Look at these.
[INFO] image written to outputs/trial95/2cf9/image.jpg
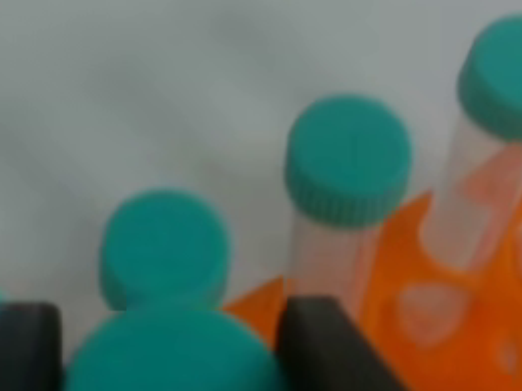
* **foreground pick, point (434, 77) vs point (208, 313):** point (208, 313)
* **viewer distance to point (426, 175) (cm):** 33.3
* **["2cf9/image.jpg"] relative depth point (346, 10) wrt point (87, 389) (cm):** 25.7
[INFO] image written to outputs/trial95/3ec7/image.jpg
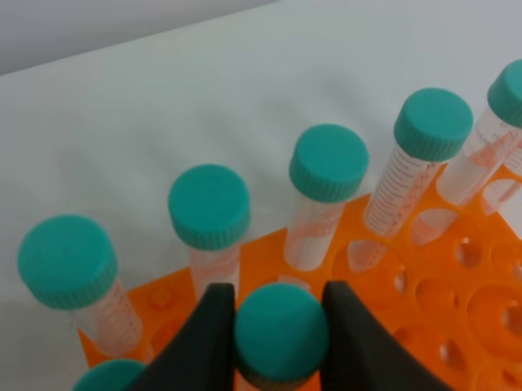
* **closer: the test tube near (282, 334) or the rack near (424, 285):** test tube
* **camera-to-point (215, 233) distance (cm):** 12.1
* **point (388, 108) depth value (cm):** 29.7
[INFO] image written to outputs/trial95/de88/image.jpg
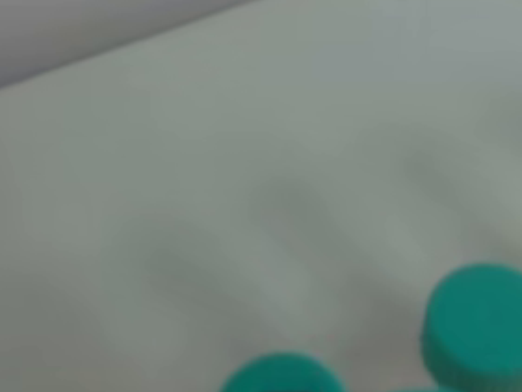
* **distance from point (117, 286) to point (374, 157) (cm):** 8.3
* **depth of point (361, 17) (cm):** 36.7
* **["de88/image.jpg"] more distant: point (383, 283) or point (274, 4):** point (274, 4)
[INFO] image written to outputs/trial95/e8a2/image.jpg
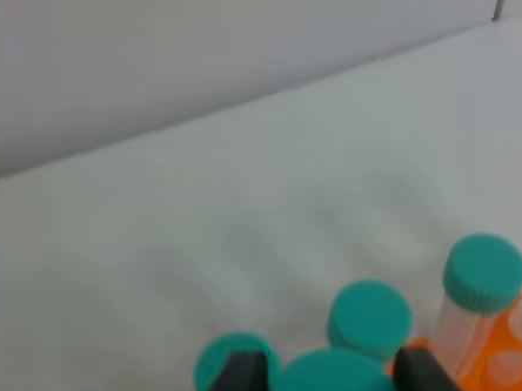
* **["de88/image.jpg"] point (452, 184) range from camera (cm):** 32.6
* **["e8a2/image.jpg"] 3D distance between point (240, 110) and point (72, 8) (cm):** 9.9
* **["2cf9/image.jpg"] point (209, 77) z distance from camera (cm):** 34.6
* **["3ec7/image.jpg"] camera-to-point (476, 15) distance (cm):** 34.7
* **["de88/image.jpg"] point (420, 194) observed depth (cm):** 32.5
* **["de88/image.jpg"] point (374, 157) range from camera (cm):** 33.4
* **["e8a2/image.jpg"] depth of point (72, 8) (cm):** 31.6
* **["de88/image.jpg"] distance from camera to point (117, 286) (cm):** 31.4
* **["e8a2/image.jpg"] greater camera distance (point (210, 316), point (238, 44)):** point (238, 44)
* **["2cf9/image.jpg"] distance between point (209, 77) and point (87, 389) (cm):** 24.7
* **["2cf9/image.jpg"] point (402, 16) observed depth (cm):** 36.2
